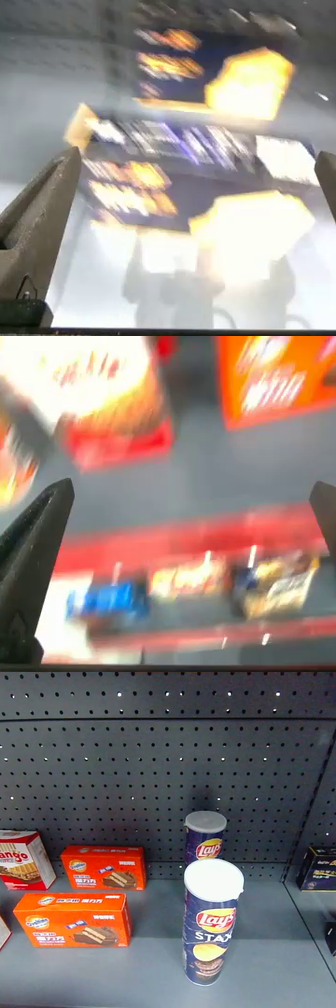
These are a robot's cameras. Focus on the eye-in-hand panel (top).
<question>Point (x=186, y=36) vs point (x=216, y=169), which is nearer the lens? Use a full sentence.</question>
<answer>The nearer to the camera, of point (x=186, y=36) and point (x=216, y=169), is point (x=216, y=169).</answer>
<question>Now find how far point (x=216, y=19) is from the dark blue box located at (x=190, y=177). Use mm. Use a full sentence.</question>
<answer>Point (x=216, y=19) lies at a distance from the dark blue box located at (x=190, y=177) of about 215 mm.</answer>
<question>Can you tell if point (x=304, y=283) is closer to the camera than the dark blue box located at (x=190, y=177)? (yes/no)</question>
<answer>No.</answer>
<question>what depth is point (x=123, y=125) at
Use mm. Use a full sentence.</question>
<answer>Point (x=123, y=125) sits 233 mm from the camera.</answer>
